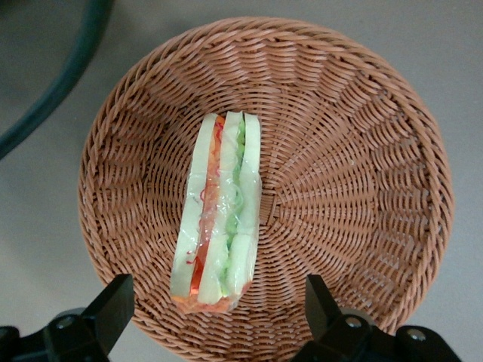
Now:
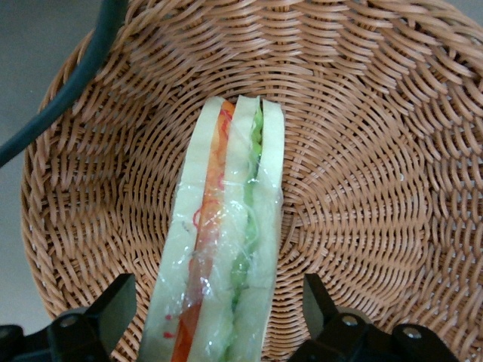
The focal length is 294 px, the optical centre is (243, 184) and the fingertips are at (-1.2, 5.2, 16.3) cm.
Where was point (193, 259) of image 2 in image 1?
[201, 218]
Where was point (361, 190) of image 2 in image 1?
[322, 174]
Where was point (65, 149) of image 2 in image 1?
[107, 158]
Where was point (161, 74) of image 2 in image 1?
[171, 100]
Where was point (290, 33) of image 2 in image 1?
[260, 65]
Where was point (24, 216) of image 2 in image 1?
[80, 207]
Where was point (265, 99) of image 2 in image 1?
[246, 113]
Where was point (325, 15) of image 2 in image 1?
[282, 53]
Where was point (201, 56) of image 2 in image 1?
[199, 85]
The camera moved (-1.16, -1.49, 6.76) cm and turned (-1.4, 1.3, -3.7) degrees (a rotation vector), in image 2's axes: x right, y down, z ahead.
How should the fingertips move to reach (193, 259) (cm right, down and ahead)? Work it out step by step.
In image 1: (201, 218)
Lens distortion: small
Corrected for the turn = (201, 218) rotated by (1.4, -1.3, 3.7) degrees = (192, 208)
Disparity in y = 208 - 259 = -51 px
Pixels from centre = 208 - 184 = 24 px
Depth = (focal length · move down - pixels from centre · move ahead) / disparity = (294 · (-1.49) - 24 · 6.76) / (-51) = (-438.06 - 162.24) / (-51) = -600.3 / (-51) = 11.8 cm
Right of the camera = (x - centre x) · depth / focal length = (193 - 243) · 11.8 / 294 = -2.0 cm
Down from the camera = (y - centre y) · depth / focal length = (259 - 184) · 11.8 / 294 = 3.0 cm
Offset = (right, down, depth) - fingertips = (-2.0, 3.0, 11.8) - (-1.2, 5.2, 16.3) = (-0.8, -2.2, -4.5) cm
Between the fingers? no
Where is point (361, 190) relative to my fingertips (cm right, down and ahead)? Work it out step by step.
In image 1: (322, 174)
Lens distortion: small
Corrected for the turn = (322, 174) rotated by (1.4, -1.3, 3.7) degrees = (316, 172)
Disparity in x = 316 - 361 = -45 px
Pixels from centre = 316 - 243 = 73 px
Depth = (focal length · move right - pixels from centre · move ahead) / disparity = (294 · (-1.16) - 73 · 6.76) / (-45) = (-341.04 - 493.48) / (-45) = -834.52 / (-45) = 18.5 cm
Right of the camera = (x - centre x) · depth / focal length = (361 - 243) · 18.5 / 294 = 7.4 cm
Down from the camera = (y - centre y) · depth / focal length = (190 - 184) · 18.5 / 294 = 0.4 cm
Offset = (right, down, depth) - fingertips = (7.4, 0.4, 18.5) - (-1.2, 5.2, 16.3) = (8.6, -4.8, 2.2) cm
Between the fingers? no
